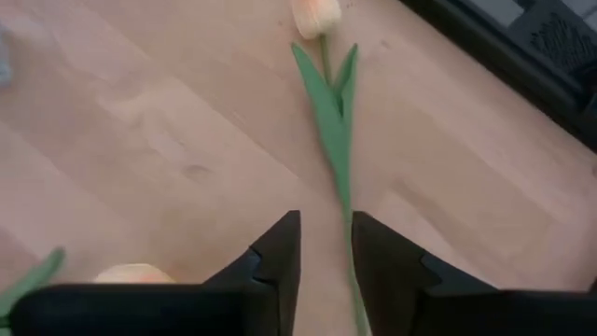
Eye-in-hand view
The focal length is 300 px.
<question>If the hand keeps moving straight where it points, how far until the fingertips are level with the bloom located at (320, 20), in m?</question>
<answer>0.129 m</answer>
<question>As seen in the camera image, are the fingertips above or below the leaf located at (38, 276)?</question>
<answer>above</answer>
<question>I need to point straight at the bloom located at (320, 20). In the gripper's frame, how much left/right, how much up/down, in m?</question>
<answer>0.003 m to the right and 0.079 m up</answer>
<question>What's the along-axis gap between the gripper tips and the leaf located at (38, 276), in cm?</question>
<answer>4.6 cm</answer>
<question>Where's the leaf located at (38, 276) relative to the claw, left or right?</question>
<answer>left</answer>
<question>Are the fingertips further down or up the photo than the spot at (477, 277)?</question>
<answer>up</answer>
